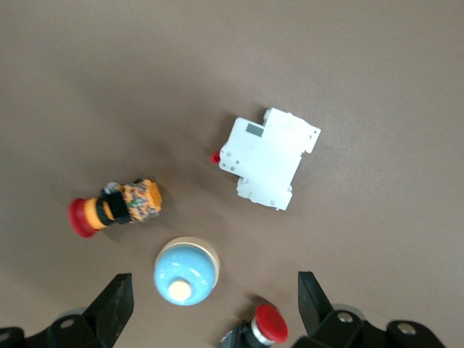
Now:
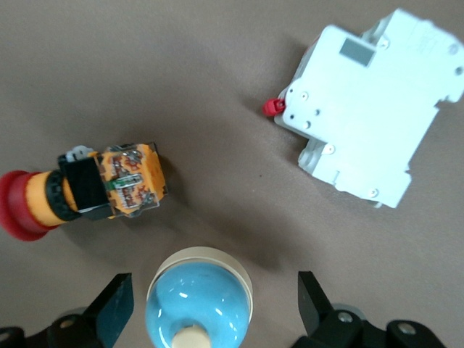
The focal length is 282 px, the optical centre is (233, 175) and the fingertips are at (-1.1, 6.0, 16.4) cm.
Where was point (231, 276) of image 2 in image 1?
[203, 253]
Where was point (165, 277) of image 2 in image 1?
[165, 254]
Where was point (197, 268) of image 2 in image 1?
[183, 249]
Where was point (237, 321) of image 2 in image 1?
[207, 278]
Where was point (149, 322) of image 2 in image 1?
[156, 279]
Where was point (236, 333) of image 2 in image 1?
[207, 285]
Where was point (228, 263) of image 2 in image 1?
[201, 245]
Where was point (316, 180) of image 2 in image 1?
[240, 197]
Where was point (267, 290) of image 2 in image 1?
[227, 261]
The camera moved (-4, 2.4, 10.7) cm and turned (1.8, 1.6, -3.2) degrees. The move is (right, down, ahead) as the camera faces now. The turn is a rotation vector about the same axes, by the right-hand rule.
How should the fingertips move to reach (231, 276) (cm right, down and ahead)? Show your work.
In image 1: (203, 253)
Lens distortion: small
Without the rotation = (203, 253) rotated by (-1.8, -1.6, 3.2) degrees = (190, 261)
Shift in x = 190 - 231 = -41 px
Pixels from centre = 190 - 233 = -43 px
Depth = (focal length * move right - pixels from centre * move ahead) / shift = (282 * (-4) - (-43) * 10.7) / (-41) = (-1128 - (-460.1)) / (-41) = -667.9 / (-41) = 16.3 cm
Right of the camera = (x - centre x) * depth / focal length = (231 - 233) * 16.3 / 282 = -0.1 cm
Down from the camera = (y - centre y) * depth / focal length = (276 - 175) * 16.3 / 282 = 5.8 cm
From the fingertips = (right, down, depth) - fingertips = (-0.1, 5.8, 16.3) - (-1.1, 6.0, 16.4) = (1.0, -0.2, -0.1) cm
Is that point where the fingertips would close? yes
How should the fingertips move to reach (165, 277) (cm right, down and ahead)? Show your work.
In image 1: (165, 254)
Lens distortion: small, but the point shifts too little to triangulate reliably
Depth ~ 15.2 cm
Right of the camera = (x - centre x) * depth / focal length = (165 - 233) * 15.2 / 282 = -3.7 cm
Down from the camera = (y - centre y) * depth / focal length = (277 - 175) * 15.2 / 282 = 5.5 cm
From the fingertips = (right, down, depth) - fingertips = (-3.7, 5.5, 15.2) - (-1.1, 6.0, 16.4) = (-2.6, -0.5, -1.2) cm
Is that point where the fingertips would close? maybe
